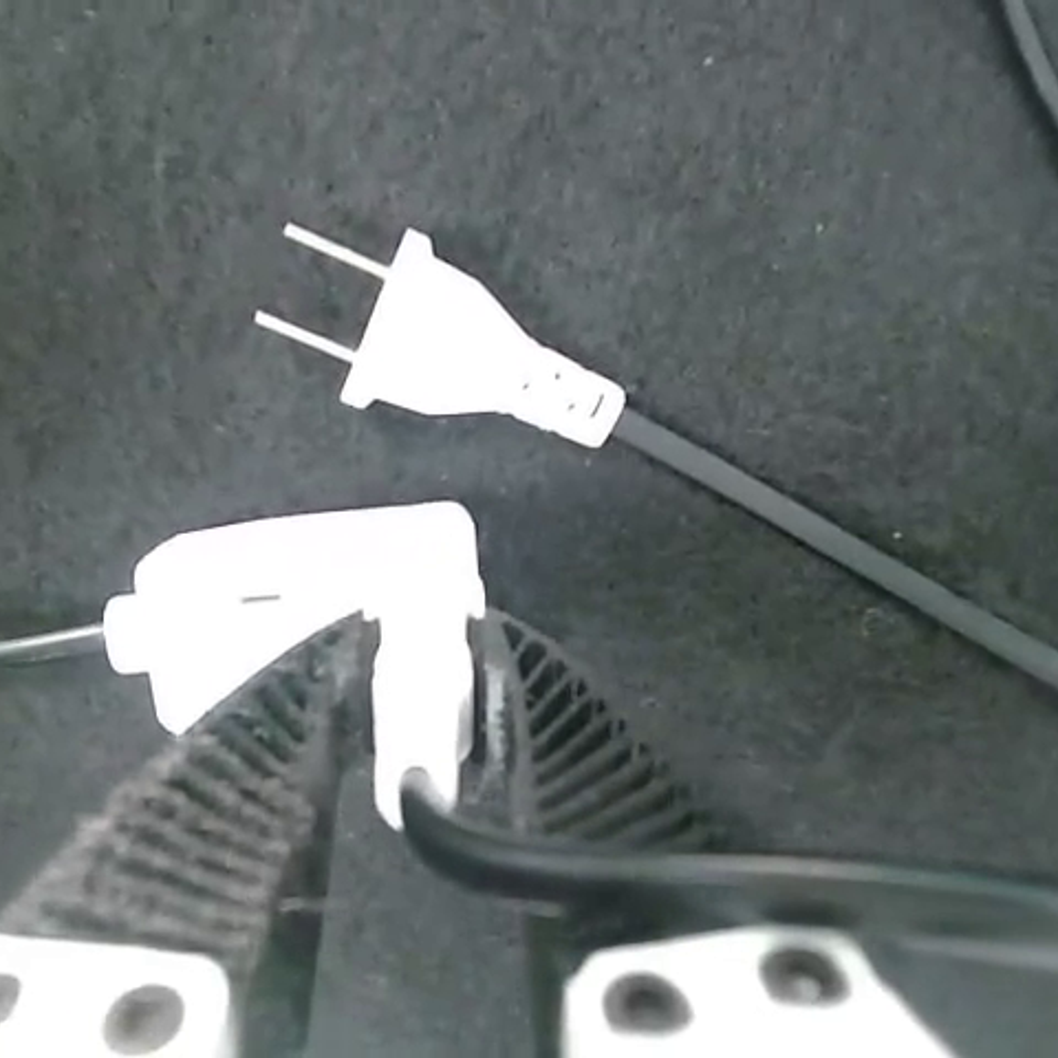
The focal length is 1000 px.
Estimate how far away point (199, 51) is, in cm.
13.8
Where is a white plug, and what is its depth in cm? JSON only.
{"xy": [441, 351], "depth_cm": 13.5}
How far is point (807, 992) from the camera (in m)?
0.078
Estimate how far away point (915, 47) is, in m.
0.134
